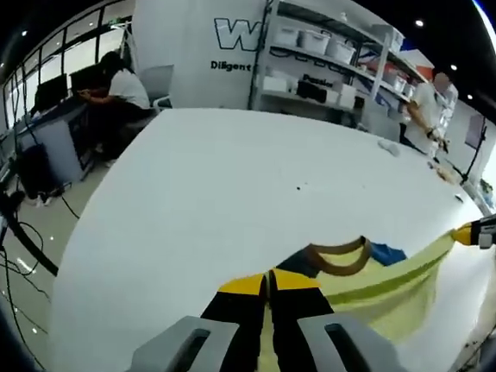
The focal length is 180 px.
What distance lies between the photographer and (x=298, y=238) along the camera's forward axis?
0.986 ft

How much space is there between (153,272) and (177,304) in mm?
60

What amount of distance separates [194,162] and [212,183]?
0.099 m

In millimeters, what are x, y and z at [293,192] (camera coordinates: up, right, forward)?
(-13, 99, 399)

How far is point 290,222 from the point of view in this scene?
327mm

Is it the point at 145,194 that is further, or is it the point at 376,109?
the point at 376,109

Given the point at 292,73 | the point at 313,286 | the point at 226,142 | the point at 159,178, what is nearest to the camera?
the point at 313,286

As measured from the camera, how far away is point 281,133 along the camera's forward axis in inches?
26.15

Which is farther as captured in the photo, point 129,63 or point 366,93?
point 366,93

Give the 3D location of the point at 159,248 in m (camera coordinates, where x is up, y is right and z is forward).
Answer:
(-0.096, -0.139, 0.252)

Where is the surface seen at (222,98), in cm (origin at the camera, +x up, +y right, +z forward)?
(119.2, -35.2, 227.1)

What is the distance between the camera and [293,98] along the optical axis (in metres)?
1.790

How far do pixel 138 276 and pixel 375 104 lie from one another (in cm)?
250.9

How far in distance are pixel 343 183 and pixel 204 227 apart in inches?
14.62

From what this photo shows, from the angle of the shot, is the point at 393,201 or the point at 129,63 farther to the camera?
the point at 129,63

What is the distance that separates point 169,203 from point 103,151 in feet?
6.257

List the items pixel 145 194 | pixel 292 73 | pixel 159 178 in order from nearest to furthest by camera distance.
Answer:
pixel 145 194
pixel 159 178
pixel 292 73

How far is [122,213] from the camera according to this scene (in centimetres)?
29.1

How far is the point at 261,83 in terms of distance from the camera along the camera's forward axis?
1678mm

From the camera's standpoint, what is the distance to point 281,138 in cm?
63.1

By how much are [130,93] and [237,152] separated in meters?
1.522

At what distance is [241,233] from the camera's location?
29.7 cm

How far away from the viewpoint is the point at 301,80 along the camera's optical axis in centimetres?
215.9
